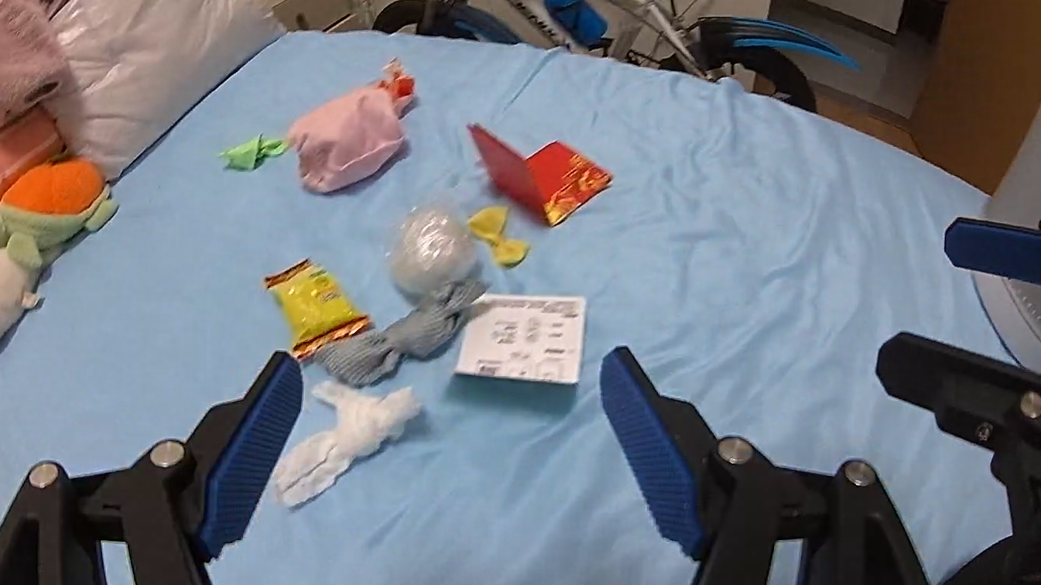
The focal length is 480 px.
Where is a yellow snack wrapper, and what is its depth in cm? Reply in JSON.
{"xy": [315, 310], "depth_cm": 36.8}
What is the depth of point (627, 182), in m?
0.454
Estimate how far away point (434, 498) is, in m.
0.274
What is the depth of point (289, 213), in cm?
49.2
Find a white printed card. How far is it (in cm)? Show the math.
Position in the image: (522, 343)
Edges: (465, 331), (583, 342)
Size in the image = sqrt((583 - 465)^2 + (342 - 331)^2) = 119 px
True size: about 9.0 cm
Depth = focal length * true size / size in the image = 480 * 9.0 / 119 = 36.3 cm
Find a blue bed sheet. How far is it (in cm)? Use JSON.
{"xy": [718, 213], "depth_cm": 41.0}
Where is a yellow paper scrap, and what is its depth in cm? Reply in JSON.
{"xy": [498, 236], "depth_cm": 42.3}
